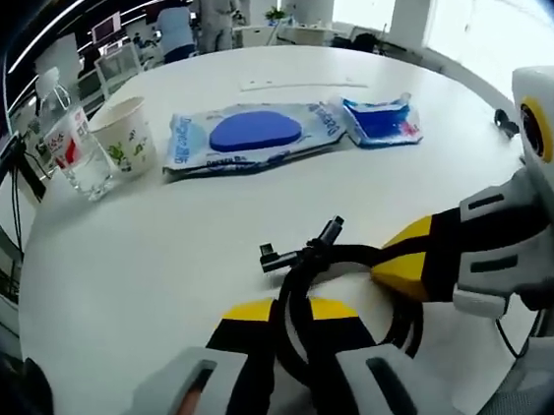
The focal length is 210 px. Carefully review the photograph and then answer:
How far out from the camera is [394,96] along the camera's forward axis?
38.0 centimetres

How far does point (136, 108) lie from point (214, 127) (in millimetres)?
107

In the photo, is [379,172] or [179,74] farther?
[179,74]

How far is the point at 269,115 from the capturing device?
0.26m

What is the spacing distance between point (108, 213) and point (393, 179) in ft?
1.07

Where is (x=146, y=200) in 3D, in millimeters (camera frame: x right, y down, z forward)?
(-140, -8, 192)

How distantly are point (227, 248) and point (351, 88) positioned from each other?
0.42m

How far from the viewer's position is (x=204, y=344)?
11.4 centimetres

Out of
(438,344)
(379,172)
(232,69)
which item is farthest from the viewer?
(232,69)

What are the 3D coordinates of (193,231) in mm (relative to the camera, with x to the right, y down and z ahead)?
(-72, 21, 169)

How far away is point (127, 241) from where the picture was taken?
6.35 inches

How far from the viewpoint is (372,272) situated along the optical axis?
0.432 ft

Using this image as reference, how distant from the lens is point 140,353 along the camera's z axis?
0.336 ft

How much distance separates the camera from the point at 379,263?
13.3 centimetres

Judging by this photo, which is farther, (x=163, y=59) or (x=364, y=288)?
(x=163, y=59)

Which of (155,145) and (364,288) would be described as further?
(155,145)

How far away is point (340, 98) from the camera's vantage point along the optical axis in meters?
0.24

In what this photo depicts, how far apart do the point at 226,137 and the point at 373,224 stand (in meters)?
0.18

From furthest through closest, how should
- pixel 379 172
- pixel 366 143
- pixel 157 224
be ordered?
pixel 366 143, pixel 379 172, pixel 157 224

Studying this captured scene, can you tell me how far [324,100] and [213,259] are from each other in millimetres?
316

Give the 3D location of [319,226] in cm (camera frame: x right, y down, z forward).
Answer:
(3.6, 1.6, 17.2)

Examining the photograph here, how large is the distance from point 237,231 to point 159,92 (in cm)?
46.5

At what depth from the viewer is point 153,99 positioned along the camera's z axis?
1.236 feet
